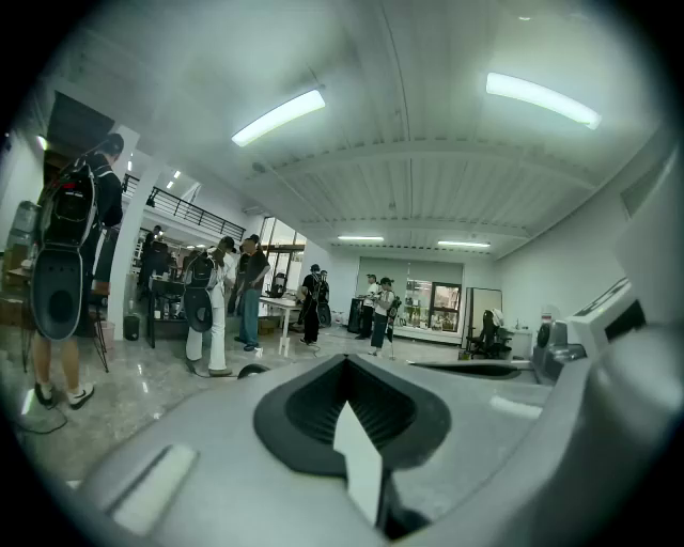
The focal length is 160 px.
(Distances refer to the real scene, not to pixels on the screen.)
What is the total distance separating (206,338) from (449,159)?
4232mm

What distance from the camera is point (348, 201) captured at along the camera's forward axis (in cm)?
307.5

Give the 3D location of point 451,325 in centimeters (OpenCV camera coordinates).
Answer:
(346.6, 169.2, 449.5)

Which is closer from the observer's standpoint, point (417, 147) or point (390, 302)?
point (417, 147)

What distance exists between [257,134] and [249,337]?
9.212ft

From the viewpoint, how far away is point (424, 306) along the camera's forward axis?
485.7 centimetres

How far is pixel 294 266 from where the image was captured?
6270 mm

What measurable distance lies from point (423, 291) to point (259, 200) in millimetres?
5233

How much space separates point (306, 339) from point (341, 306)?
2.489 metres

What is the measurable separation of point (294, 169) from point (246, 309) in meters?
2.293

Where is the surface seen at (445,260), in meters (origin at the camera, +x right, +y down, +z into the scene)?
(3.289, -0.414, 4.728)

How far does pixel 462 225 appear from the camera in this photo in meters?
2.971

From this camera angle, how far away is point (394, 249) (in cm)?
518.8

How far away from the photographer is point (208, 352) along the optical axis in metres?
1.696

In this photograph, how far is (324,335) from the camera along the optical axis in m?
3.826

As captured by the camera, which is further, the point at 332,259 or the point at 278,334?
the point at 332,259

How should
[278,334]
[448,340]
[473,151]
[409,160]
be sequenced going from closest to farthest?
[473,151]
[409,160]
[278,334]
[448,340]

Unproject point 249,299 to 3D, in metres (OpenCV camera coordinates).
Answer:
(-1.488, 0.425, 2.324)

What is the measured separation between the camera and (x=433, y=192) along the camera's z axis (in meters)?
2.346

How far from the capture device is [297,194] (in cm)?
280.5

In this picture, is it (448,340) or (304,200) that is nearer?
(304,200)

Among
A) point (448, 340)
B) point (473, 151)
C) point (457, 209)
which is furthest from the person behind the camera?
point (448, 340)

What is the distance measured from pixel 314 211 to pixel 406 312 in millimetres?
4130
